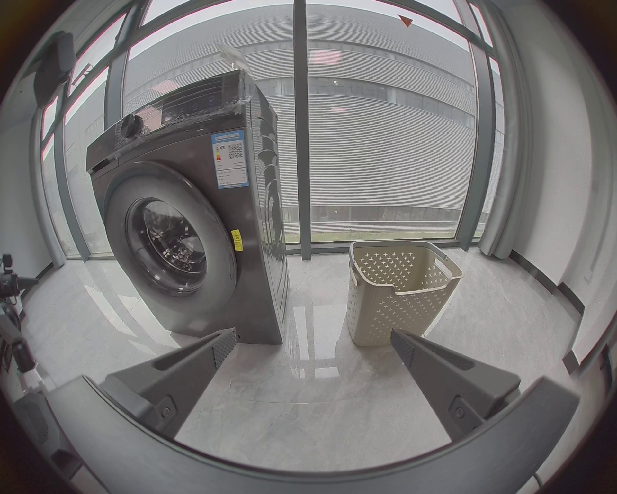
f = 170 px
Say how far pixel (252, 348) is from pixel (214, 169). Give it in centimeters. ~64.2 cm
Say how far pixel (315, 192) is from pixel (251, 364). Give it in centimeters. ~96.1 cm
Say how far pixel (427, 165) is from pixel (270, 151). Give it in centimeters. ~113.5 cm
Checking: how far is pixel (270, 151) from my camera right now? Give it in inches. Estimated at 17.5 in.
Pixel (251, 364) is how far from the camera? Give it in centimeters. 52.7 cm, roughly.
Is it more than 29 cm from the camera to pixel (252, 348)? yes
